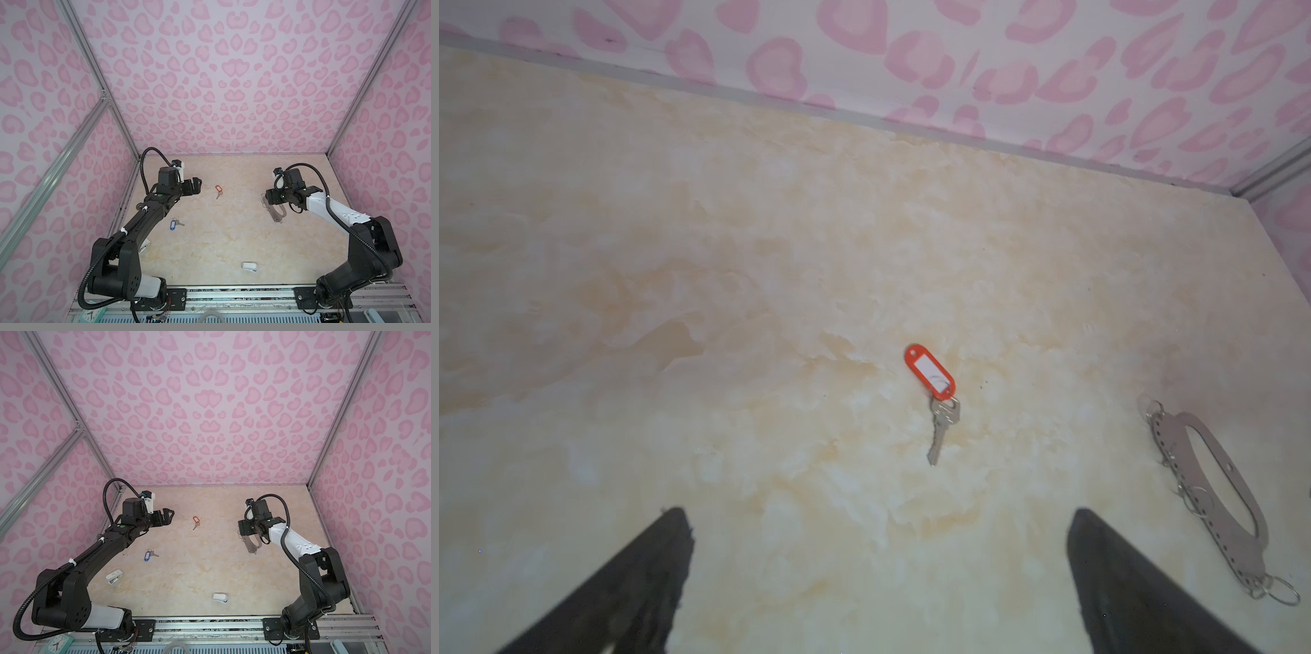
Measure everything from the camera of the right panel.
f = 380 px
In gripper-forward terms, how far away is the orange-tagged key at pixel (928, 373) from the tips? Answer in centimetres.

18.9

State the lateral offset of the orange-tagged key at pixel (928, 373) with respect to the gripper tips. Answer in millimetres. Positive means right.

46

